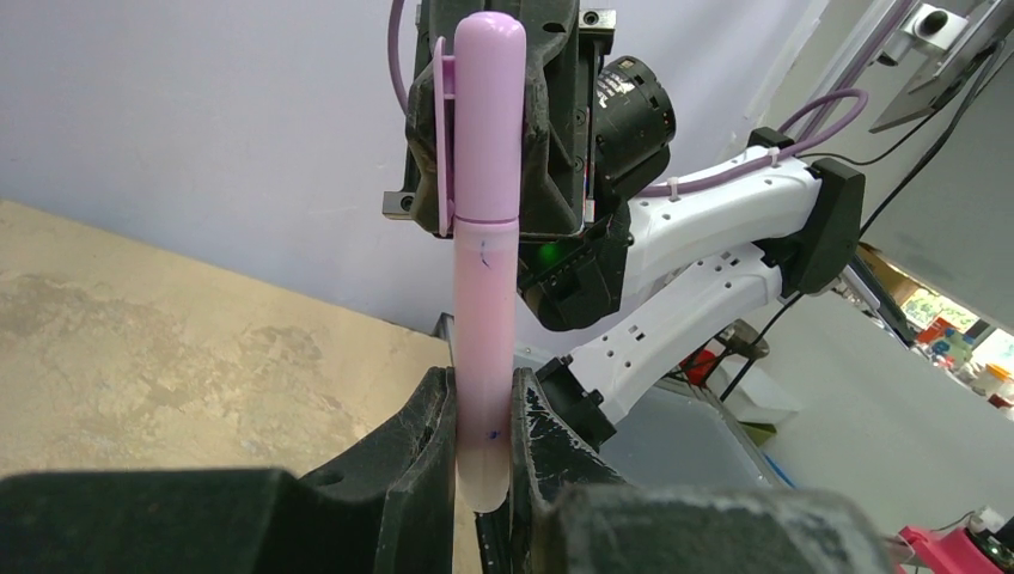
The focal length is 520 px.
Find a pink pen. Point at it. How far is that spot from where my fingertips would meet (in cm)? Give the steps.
Where the fingertips would meet: at (488, 375), depth ≈ 14.8 cm
Pink pen: at (490, 32), depth ≈ 9.9 cm
Ahead = object depth - fingertip depth = 9.9 - 14.8 = -4.9 cm
Right of the fingertips ≈ 0.3 cm
Down from the fingertips ≈ -7.4 cm
Straight-line distance = √(ahead² + right² + down²) = √((-4.9)² + 0.3² + (-7.4)²) = 8.9 cm
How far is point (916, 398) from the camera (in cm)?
232.9
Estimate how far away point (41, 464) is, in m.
0.333
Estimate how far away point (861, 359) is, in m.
2.544
